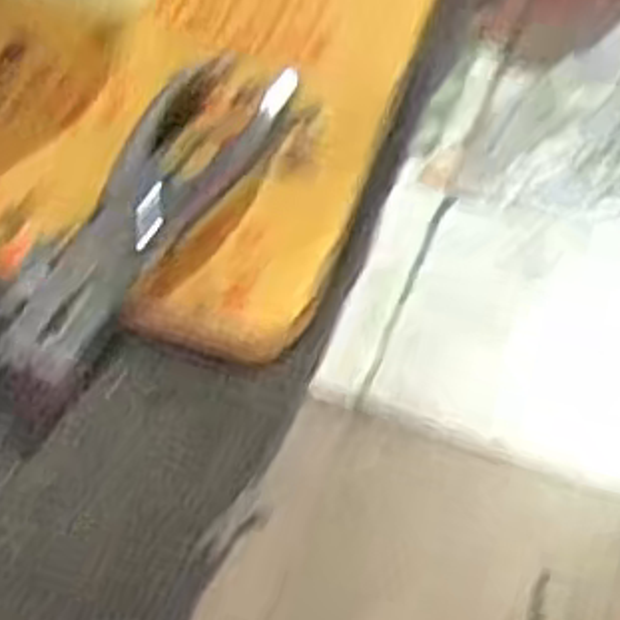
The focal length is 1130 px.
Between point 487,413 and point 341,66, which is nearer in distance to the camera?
point 341,66

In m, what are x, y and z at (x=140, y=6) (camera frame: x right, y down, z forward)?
(-0.081, -0.144, 0.547)

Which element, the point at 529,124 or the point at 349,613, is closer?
the point at 349,613

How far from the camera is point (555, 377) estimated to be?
5.646ft

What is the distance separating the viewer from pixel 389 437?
1533 millimetres

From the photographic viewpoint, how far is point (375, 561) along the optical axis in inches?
57.23

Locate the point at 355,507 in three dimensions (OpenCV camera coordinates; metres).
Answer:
(0.060, 0.259, 1.464)

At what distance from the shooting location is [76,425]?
444 millimetres

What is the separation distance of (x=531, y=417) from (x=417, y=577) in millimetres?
351

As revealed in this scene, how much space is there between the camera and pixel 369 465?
1491mm

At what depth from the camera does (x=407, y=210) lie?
174.9cm

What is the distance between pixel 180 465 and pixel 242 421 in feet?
0.10

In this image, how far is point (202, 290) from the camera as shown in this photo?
47.0 centimetres

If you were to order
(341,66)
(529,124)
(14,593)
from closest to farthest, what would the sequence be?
(14,593)
(341,66)
(529,124)

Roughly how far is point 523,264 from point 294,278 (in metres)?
1.34

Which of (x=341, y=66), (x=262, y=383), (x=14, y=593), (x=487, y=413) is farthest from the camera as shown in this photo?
(x=487, y=413)

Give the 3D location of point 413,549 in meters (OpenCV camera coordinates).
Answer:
(0.136, 0.314, 1.465)

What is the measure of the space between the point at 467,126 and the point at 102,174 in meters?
1.42

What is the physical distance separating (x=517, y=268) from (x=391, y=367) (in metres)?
0.28

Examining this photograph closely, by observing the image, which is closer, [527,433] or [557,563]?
[557,563]

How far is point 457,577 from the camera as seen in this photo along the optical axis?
57.69 inches

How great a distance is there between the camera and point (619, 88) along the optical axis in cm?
191.7

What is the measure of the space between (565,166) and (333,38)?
137.8 cm
